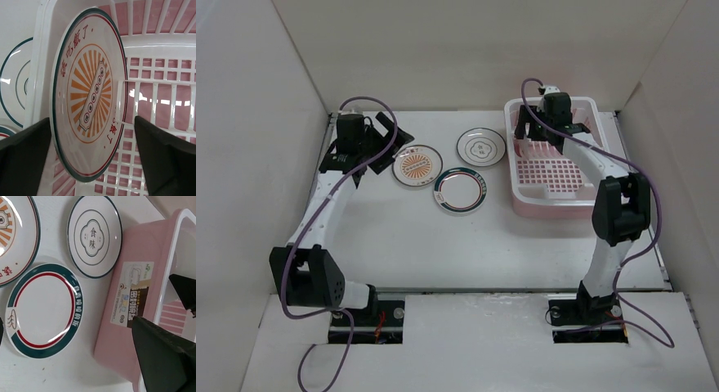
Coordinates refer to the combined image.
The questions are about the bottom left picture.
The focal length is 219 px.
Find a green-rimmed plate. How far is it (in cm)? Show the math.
Location: (43, 310)
Endpoints: (44, 264), (44, 358)
Size in pixels = 358 − 264 = 94 px
True size ≈ 17.4 cm
Distance = focal length × true size / size in pixels = 219 × 17.4 / 94 = 40.5 cm
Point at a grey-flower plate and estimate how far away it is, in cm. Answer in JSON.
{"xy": [94, 234], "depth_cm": 47.4}
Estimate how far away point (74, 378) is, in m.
0.504
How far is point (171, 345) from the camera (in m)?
0.092
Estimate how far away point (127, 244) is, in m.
0.524
